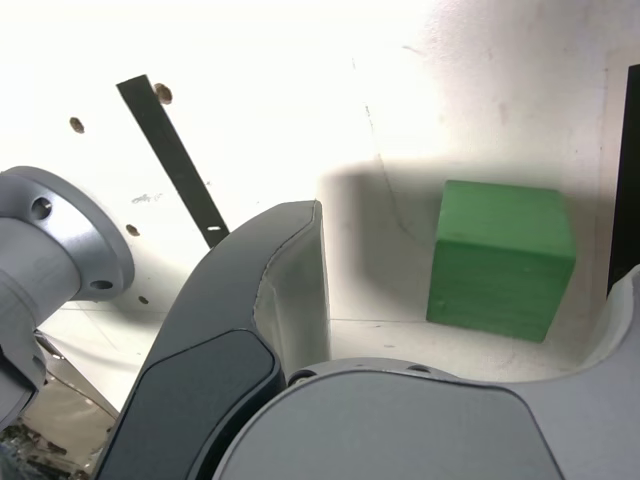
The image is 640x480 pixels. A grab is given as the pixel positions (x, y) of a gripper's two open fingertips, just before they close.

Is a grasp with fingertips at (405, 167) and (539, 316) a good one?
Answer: Yes

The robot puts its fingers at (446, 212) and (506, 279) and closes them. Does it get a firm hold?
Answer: No

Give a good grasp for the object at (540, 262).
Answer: [[408, 231], [585, 251]]

